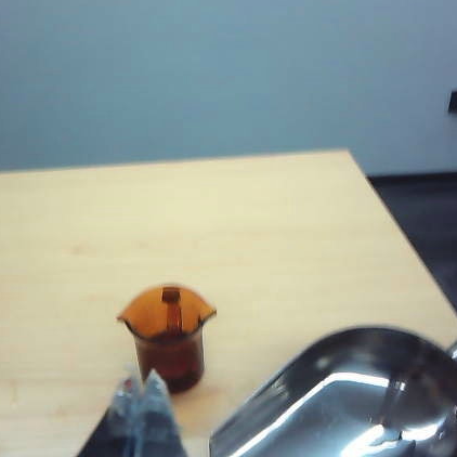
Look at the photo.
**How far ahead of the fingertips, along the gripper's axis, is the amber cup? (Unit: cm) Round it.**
18 centimeters

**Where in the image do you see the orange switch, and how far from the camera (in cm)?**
I can't tell, because I don't see any orange switch.

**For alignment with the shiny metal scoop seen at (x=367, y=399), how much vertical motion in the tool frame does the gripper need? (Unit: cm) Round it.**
20 centimeters down

